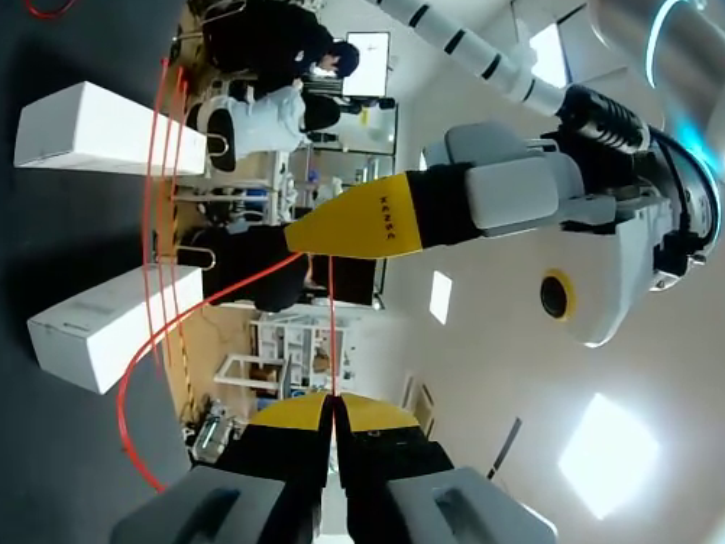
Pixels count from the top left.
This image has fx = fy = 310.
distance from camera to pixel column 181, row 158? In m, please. about 0.329 m
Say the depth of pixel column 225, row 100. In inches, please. about 44.1 in
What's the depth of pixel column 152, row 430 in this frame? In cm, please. about 42.0 cm
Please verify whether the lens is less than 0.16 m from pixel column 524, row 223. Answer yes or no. yes
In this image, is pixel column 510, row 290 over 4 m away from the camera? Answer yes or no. no
